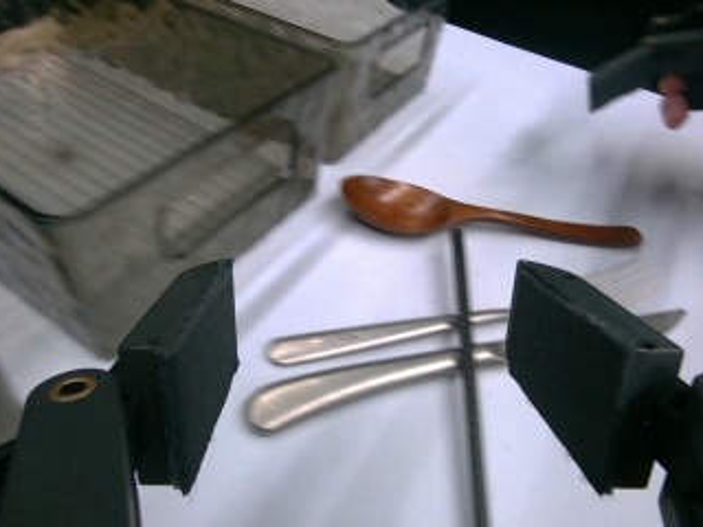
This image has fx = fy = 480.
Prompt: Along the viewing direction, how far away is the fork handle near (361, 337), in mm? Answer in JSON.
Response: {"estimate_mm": 211}

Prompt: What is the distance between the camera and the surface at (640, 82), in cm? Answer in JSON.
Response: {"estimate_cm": 28.8}

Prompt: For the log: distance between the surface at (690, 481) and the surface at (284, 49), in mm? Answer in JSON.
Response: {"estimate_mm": 239}

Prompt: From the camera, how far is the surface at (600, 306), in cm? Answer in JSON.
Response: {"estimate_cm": 8.0}

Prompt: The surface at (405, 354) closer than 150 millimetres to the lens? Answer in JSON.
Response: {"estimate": false}

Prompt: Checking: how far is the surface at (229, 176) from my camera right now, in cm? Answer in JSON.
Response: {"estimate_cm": 19.9}

